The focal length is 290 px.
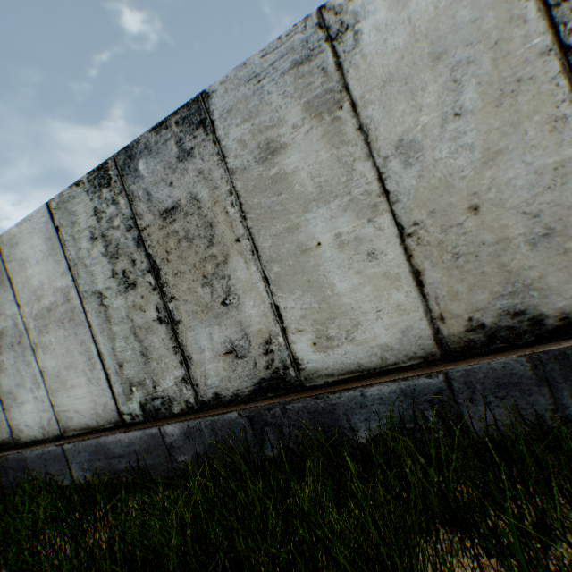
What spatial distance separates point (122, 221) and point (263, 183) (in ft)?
5.69

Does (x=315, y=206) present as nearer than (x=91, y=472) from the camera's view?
Yes

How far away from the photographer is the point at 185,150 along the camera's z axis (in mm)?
2816

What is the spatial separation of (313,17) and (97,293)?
3.54 m

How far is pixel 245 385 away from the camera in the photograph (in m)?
2.87

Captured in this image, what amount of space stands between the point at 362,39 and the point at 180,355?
10.8 feet

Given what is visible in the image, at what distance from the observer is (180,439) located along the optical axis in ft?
10.5

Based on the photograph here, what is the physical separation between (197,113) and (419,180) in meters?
2.12

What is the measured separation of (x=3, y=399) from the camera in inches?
173

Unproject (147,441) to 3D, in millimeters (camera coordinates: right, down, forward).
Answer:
(-1639, 1829, 3373)

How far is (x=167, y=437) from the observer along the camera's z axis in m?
3.26

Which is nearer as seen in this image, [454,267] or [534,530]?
[534,530]

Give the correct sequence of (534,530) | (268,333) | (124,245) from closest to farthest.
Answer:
(534,530), (268,333), (124,245)

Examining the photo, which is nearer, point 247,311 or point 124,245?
point 247,311

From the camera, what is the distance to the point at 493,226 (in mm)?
2025

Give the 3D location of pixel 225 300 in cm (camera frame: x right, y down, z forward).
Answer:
(-60, 15, 284)

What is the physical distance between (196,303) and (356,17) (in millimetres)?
2782

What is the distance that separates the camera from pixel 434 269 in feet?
7.16

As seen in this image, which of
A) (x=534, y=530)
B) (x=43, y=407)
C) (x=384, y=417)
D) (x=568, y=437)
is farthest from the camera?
(x=43, y=407)

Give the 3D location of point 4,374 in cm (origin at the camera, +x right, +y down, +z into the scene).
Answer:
(-422, 132, 429)

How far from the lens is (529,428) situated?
2.05 meters

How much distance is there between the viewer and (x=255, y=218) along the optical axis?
2.64 metres

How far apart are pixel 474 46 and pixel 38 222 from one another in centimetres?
484
